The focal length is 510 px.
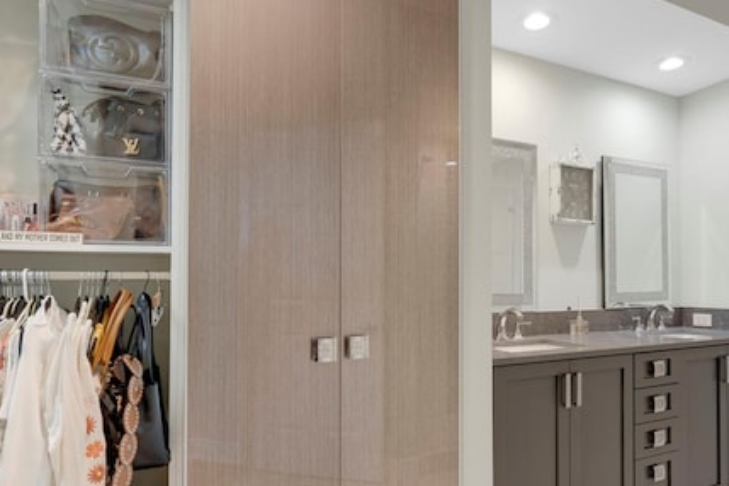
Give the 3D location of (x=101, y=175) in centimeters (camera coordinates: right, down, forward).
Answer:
(-84, -21, 180)

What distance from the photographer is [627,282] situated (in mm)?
2999

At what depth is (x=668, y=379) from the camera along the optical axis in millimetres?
2298

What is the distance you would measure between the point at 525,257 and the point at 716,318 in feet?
4.58

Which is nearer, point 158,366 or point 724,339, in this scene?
point 158,366

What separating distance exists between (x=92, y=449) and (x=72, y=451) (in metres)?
0.05

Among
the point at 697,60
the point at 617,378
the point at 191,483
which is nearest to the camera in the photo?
the point at 191,483

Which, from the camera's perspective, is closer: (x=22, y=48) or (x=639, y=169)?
(x=22, y=48)

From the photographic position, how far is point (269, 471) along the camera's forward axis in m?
1.54

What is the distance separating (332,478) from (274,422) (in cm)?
27

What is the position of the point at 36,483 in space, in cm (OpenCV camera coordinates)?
(-82, 62, 136)

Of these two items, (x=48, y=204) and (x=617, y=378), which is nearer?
(x=48, y=204)

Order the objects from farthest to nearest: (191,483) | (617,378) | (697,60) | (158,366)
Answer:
(697,60) > (617,378) > (158,366) > (191,483)

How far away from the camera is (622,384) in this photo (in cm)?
219

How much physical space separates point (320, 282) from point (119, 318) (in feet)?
1.95

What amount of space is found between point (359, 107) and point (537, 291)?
1.62 meters

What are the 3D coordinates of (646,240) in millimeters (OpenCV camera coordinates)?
(1827, -16, 3087)

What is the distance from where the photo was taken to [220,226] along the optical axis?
61.3 inches

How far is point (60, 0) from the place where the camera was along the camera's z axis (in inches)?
69.5

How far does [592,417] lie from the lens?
2.10m

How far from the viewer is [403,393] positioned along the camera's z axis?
170 centimetres

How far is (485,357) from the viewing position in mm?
1848

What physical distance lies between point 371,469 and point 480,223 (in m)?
0.95
